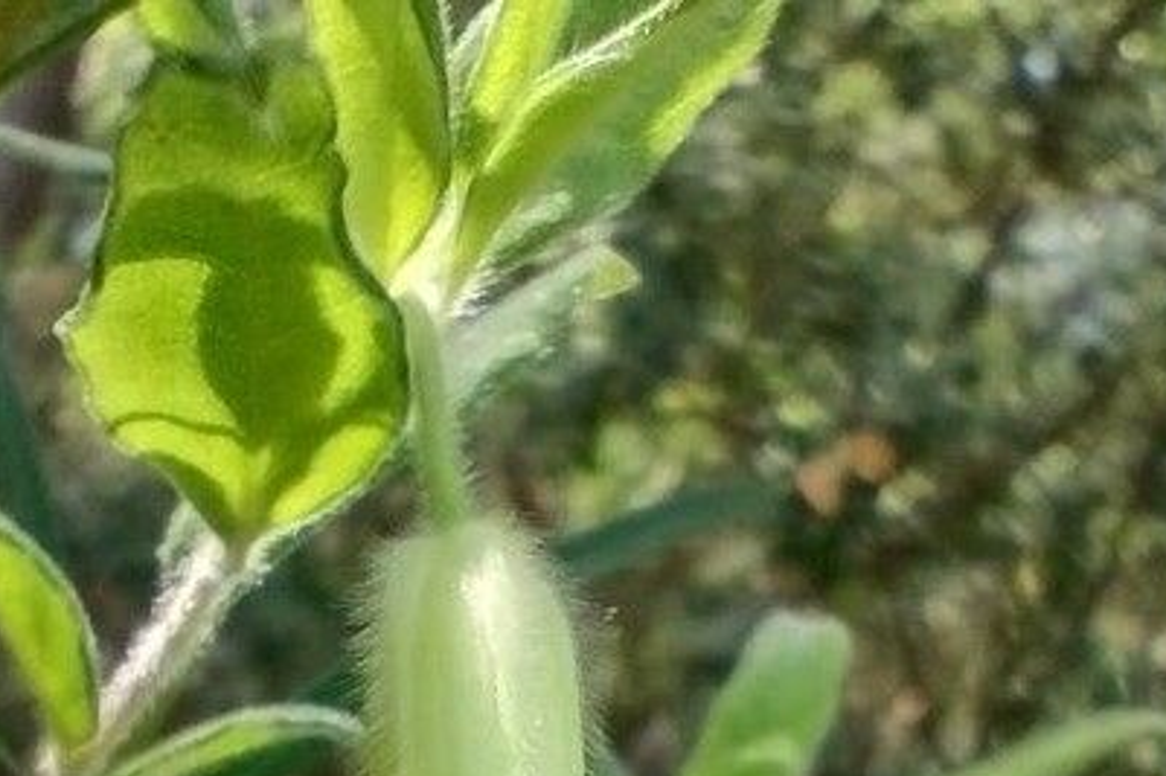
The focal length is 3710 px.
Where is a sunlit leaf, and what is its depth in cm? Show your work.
Pixel: (239, 300)
Opposite edges: (204, 74), (274, 527)
Size in pixels = √((274 - 204)² + (527 - 74)²) = 458 px
Real size ≈ 1.8 cm
Distance = focal length · real size / size in pixels = 3710 · 1.8 / 458 = 14.6 cm
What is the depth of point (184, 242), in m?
0.144
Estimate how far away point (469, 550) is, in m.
0.149
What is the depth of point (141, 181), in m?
0.142
